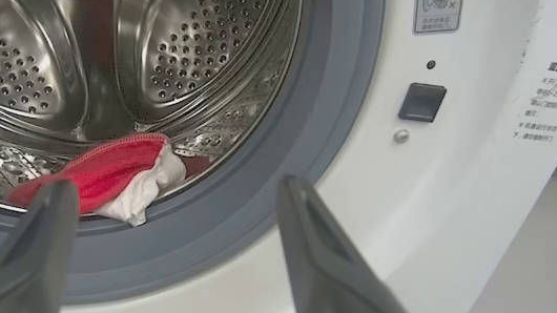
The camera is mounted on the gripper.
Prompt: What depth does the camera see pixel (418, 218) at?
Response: In camera coordinates, pixel (418, 218) has a depth of 0.350 metres.

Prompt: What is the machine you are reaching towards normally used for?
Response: Washing clothes

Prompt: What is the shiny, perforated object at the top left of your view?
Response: It is the metal drum of a washing machine.

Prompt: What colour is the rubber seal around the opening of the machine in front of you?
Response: The rubber seal is grey.

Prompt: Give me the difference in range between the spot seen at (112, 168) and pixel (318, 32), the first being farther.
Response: In this image, the spot seen at (112, 168) is behind pixel (318, 32) by roughly 0.094 metres.

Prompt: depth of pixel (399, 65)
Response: The distance from the camera to pixel (399, 65) is 0.299 metres.

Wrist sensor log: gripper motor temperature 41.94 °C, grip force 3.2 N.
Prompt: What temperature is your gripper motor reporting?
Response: My gripper motor is reporting 41.94 °C.

